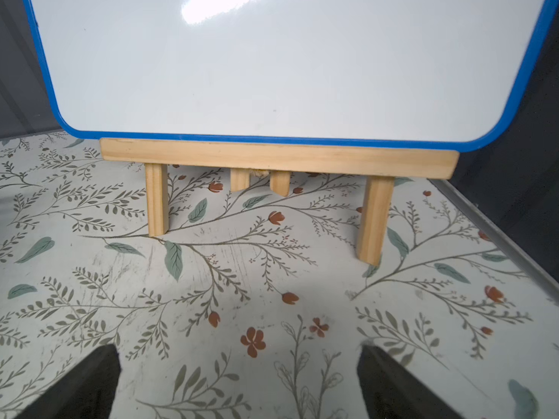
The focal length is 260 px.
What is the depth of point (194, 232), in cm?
24.0
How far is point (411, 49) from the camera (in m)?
0.126
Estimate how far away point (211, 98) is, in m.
0.150
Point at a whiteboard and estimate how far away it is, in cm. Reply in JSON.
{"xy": [281, 69], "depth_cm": 13.8}
